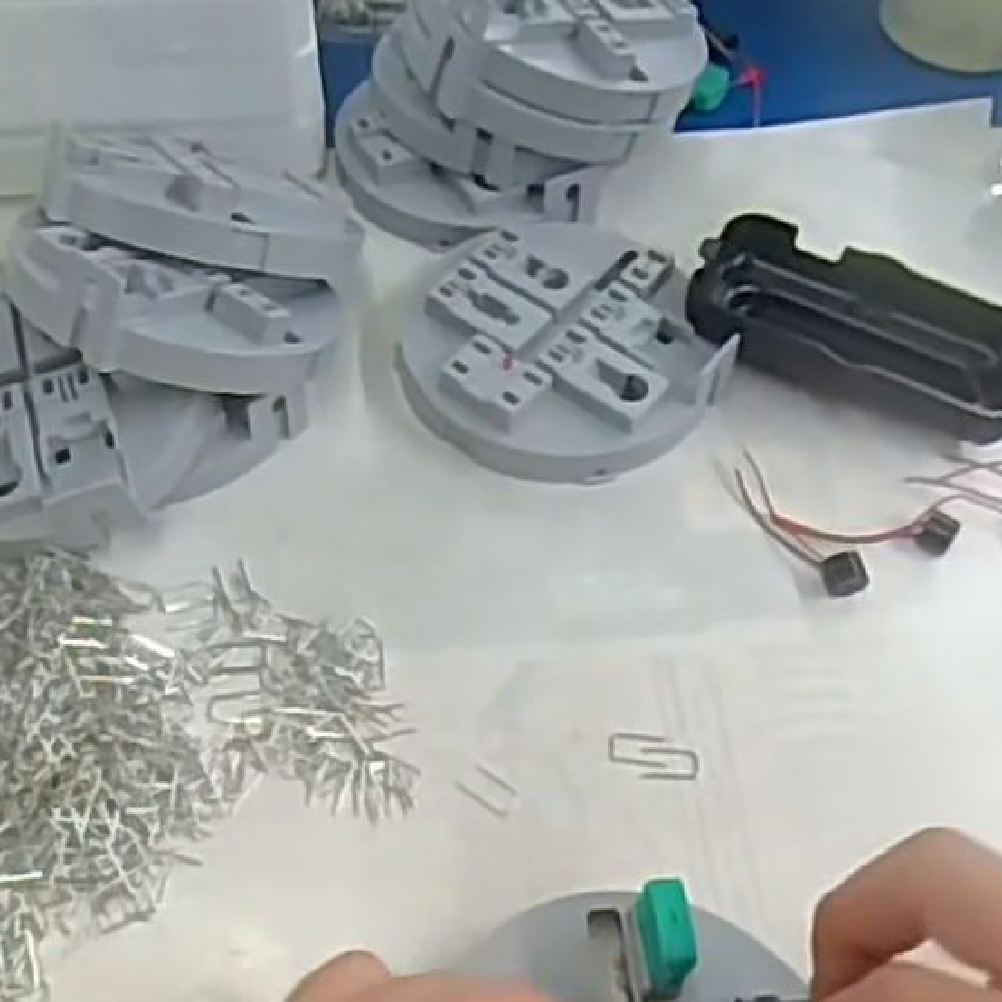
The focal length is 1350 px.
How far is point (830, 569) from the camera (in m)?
0.408
